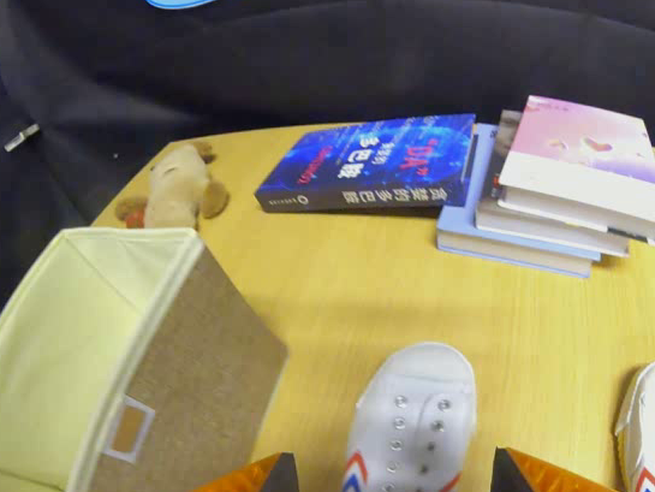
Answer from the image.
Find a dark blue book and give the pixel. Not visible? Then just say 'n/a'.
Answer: column 368, row 164
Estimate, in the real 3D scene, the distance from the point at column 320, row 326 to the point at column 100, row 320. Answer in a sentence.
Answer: Going straight from the point at column 320, row 326 to the point at column 100, row 320 covers 9.6 inches.
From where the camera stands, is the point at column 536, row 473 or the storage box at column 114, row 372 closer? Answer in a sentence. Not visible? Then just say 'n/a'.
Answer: Of the storage box at column 114, row 372 and the point at column 536, row 473, the one nearer the lens is the point at column 536, row 473.
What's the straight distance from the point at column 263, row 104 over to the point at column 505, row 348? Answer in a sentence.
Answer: The distance separating the point at column 263, row 104 and the point at column 505, row 348 is roughly 28.1 inches.
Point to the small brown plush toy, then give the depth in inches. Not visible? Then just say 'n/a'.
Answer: column 177, row 187, 22.0 inches
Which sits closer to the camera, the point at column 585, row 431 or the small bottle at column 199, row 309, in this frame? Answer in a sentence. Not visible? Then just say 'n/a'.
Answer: n/a
